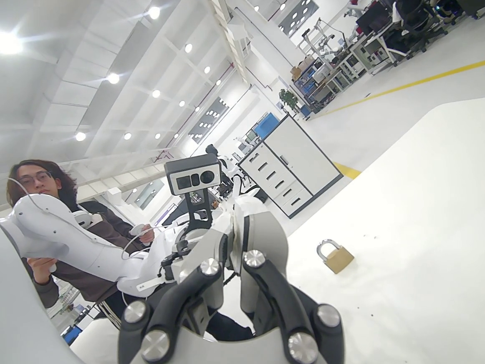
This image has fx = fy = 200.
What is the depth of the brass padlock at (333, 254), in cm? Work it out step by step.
Actual size ≈ 4.1 cm
Endpoints: (324, 263), (342, 246)
Size in pixels = √((342 − 324)² + (263 − 246)²) = 25 px
Depth = focal length × actual size ÷ size in pixels = 200 × 4.1 ÷ 25 = 32.8 cm
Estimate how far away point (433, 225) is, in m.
0.264
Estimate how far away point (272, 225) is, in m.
0.098
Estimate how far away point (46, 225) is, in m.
0.423
